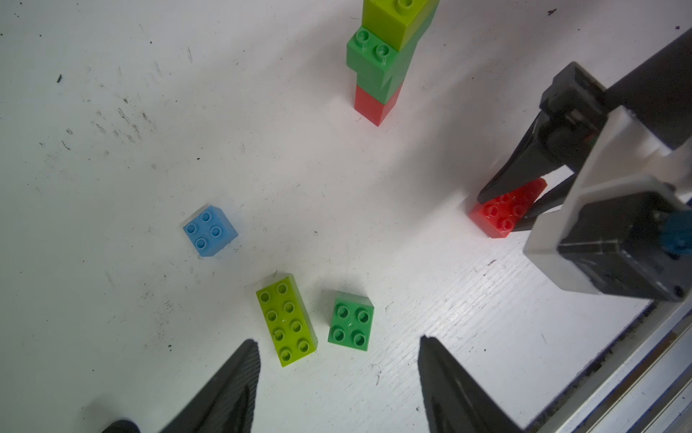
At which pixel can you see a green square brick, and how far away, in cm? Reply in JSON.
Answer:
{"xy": [351, 323], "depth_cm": 19.0}

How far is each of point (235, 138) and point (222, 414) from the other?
23.5 cm

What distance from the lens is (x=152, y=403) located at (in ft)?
0.72

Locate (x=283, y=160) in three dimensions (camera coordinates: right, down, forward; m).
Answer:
(-0.060, -0.050, 0.249)

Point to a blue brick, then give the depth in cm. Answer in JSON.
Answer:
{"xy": [209, 230], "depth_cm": 22.0}

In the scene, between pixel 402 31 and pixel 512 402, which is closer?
pixel 402 31

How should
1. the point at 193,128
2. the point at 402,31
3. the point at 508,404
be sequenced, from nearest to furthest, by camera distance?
1. the point at 402,31
2. the point at 508,404
3. the point at 193,128

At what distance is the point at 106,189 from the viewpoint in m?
0.25

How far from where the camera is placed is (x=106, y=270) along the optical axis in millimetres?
235

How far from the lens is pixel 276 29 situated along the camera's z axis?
0.885 feet

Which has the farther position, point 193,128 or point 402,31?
point 193,128

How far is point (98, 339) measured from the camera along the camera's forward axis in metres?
0.23

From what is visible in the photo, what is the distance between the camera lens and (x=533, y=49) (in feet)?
0.87

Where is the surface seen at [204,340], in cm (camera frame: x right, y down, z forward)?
(-12.8, 11.0, 22.5)

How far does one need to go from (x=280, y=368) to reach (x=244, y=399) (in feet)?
0.52

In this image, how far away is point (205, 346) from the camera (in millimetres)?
225

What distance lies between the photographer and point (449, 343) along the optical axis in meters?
0.22

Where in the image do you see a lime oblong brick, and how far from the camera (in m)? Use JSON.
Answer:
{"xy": [286, 320], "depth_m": 0.209}

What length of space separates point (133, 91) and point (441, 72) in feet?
1.09

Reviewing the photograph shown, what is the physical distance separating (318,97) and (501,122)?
0.634 feet
